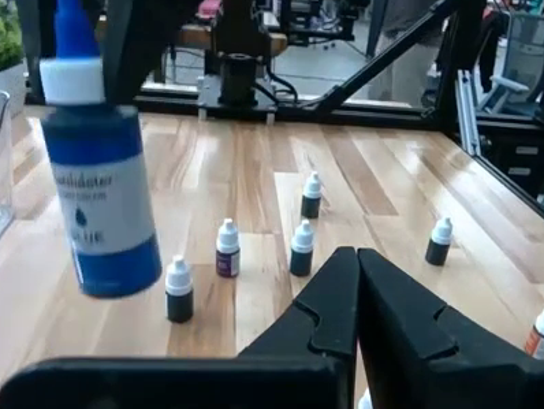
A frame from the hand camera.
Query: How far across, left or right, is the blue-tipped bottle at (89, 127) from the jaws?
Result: left by 3.7 inches
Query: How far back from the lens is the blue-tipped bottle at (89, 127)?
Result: 6.3 inches
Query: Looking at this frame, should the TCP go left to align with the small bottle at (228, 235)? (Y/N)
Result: Y
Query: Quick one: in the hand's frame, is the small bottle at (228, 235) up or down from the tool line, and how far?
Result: down by 3.7 inches
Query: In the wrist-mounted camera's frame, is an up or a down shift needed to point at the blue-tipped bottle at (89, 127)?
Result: up
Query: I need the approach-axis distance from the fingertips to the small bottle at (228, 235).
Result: 8.7 inches
